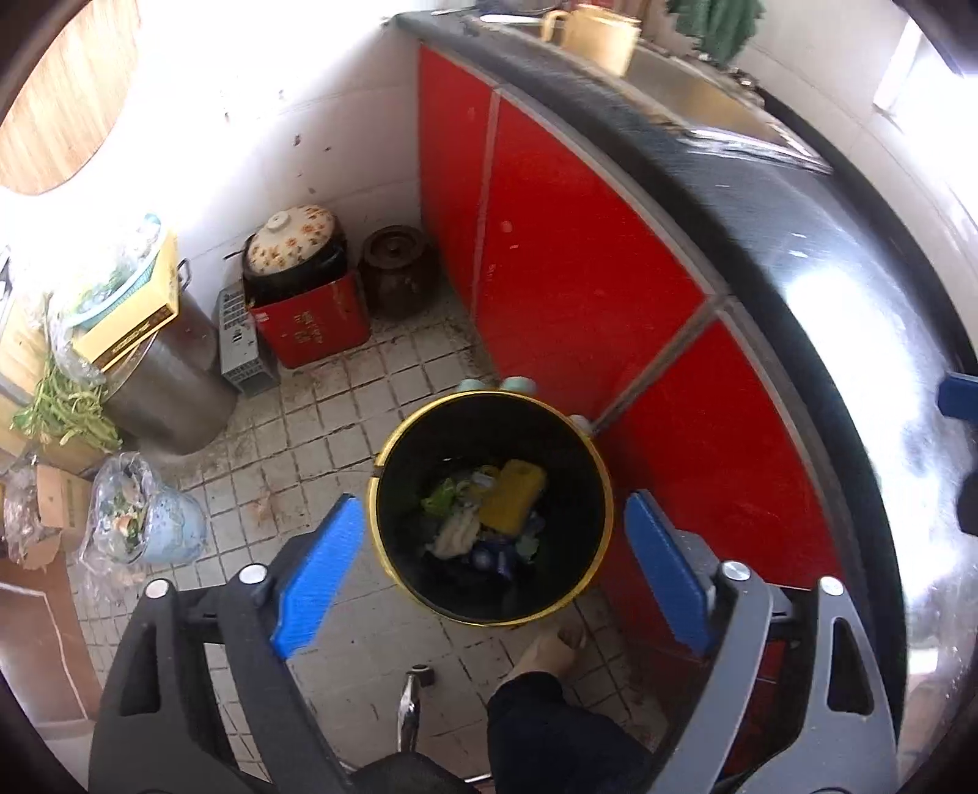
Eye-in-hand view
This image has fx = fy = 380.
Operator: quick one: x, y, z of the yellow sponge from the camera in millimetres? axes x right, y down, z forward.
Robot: (20, 153, 486)
